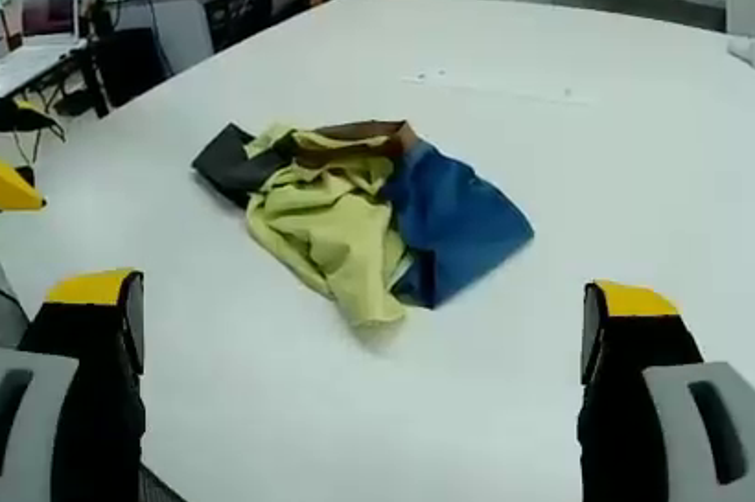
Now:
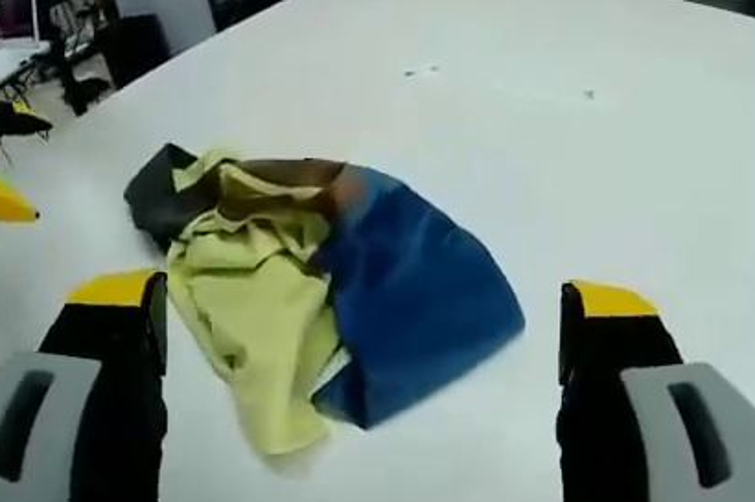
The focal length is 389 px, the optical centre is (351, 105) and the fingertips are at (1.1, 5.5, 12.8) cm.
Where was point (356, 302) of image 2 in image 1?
[414, 220]
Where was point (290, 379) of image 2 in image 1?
[379, 271]
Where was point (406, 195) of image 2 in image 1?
[436, 156]
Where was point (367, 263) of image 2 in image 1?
[417, 197]
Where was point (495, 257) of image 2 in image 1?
[505, 195]
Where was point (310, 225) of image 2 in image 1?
[376, 167]
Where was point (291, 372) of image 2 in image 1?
[379, 266]
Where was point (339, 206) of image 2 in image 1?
[404, 147]
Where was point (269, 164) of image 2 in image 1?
[336, 128]
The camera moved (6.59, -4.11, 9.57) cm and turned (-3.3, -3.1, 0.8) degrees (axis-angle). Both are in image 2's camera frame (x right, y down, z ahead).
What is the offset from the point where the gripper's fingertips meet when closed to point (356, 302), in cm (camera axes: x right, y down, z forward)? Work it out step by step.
Same point in image 1: (414, 220)
Lens distortion: too large to triangulate
Depth ≈ 21.2 cm
Right of the camera ≈ 0.3 cm
Down from the camera ≈ 11.8 cm
Offset = (right, down, depth) − fingertips = (0.3, 11.8, 21.2) − (1.1, 5.5, 12.8) = (-0.8, 6.3, 8.4) cm
Would the fingertips close on that exact spot? no
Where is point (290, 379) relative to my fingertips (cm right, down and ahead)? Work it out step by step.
Same point in image 1: (379, 271)
Lens distortion: too large to triangulate
Depth ≈ 15.9 cm
Right of the camera ≈ -3.1 cm
Down from the camera ≈ 13.9 cm
Offset = (right, down, depth) − fingertips = (-3.1, 13.9, 15.9) − (1.1, 5.5, 12.8) = (-4.2, 8.4, 3.1) cm
Would the fingertips close on that exact spot? no
